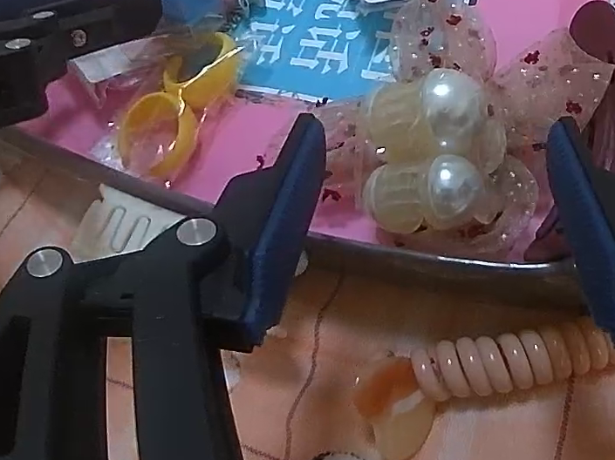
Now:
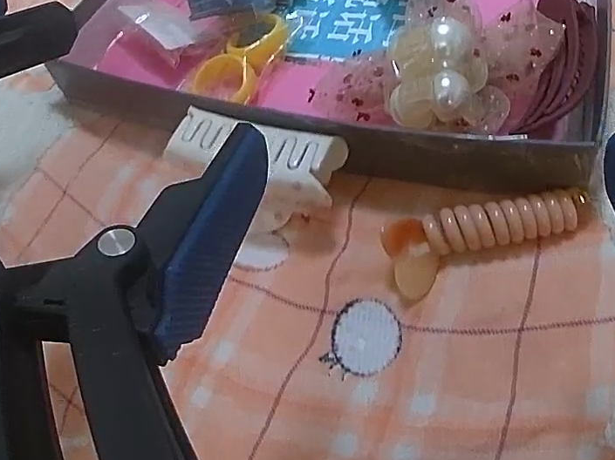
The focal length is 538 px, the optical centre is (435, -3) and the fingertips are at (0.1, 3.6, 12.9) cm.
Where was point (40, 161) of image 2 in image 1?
out of view
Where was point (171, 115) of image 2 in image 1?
[93, 176]
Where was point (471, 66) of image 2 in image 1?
[482, 138]
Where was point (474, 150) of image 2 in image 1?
[484, 276]
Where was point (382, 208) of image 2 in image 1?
[359, 325]
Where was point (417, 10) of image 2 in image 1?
[407, 33]
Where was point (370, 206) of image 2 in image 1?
[343, 321]
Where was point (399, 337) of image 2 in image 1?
out of view
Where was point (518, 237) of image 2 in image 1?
[544, 378]
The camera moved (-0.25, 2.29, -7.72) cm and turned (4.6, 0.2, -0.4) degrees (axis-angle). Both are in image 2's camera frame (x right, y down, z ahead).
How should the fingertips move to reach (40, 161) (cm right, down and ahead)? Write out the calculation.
In image 1: out of view, so can't triangulate
Depth: about 22.2 cm
Right of the camera: about -21.4 cm
Down from the camera: about 8.9 cm
From the fingertips = (right, down, depth) - fingertips = (-21.4, 8.9, 22.2) - (0.1, 3.6, 12.9) = (-21.5, 5.3, 9.3) cm
Between the fingers? no
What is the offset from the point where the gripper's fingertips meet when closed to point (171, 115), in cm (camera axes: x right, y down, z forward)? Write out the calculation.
In image 1: (93, 176)
Lens distortion: too large to triangulate
Depth: about 23.1 cm
Right of the camera: about -12.7 cm
Down from the camera: about 5.7 cm
From the fingertips = (right, down, depth) - fingertips = (-12.7, 5.7, 23.1) - (0.1, 3.6, 12.9) = (-12.8, 2.1, 10.2) cm
Between the fingers? no
